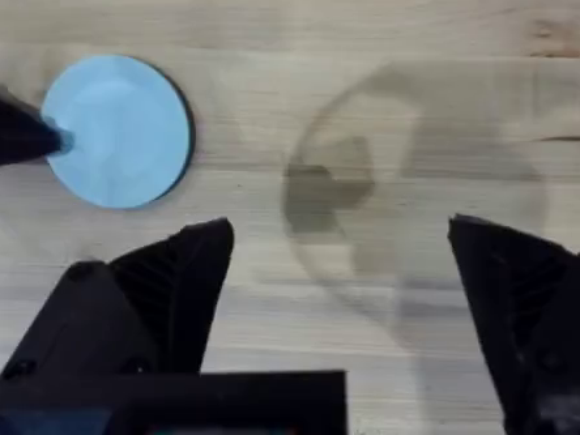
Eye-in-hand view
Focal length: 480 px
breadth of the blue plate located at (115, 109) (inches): 3.9
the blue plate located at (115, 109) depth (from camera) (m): 0.360
